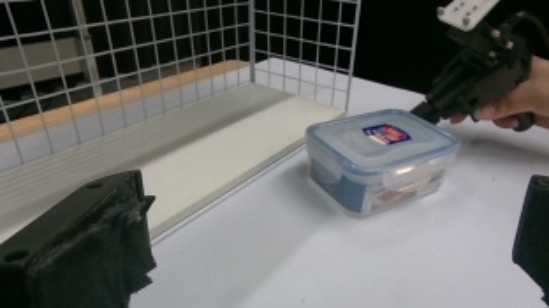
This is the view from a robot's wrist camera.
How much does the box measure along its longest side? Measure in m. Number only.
0.134
